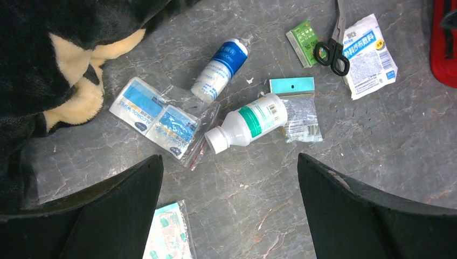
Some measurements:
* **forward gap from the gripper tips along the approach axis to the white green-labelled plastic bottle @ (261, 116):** 10.6 cm
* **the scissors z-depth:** 33.3 cm
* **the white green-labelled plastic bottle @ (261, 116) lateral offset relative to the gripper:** right by 3.7 cm
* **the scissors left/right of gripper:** right
